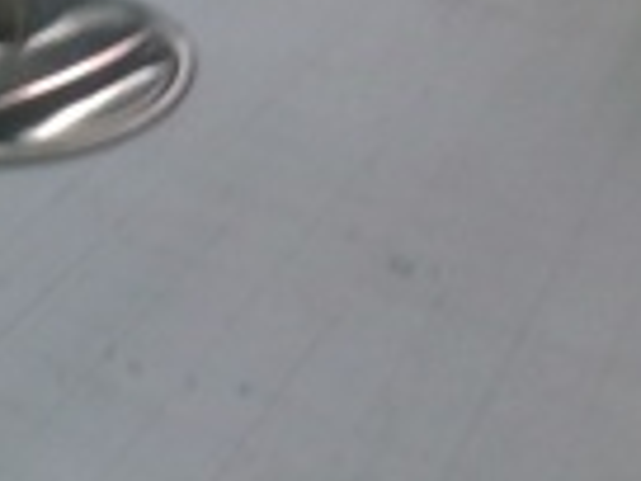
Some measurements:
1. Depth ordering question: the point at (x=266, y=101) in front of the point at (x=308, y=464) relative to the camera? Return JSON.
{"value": false}
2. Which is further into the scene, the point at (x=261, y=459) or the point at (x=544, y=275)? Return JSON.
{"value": "point at (x=544, y=275)"}
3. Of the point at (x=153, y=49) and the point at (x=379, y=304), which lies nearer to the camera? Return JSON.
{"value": "point at (x=379, y=304)"}
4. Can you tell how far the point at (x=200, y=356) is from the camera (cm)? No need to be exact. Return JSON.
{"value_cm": 29}
